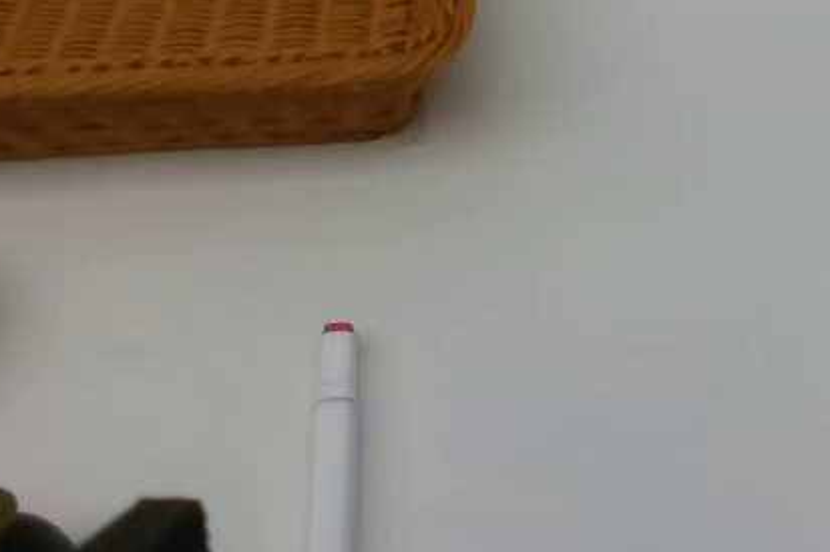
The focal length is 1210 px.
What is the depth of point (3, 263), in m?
0.508
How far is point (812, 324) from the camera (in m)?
0.471
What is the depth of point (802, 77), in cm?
57.6
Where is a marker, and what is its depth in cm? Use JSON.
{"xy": [332, 520], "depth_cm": 40.7}
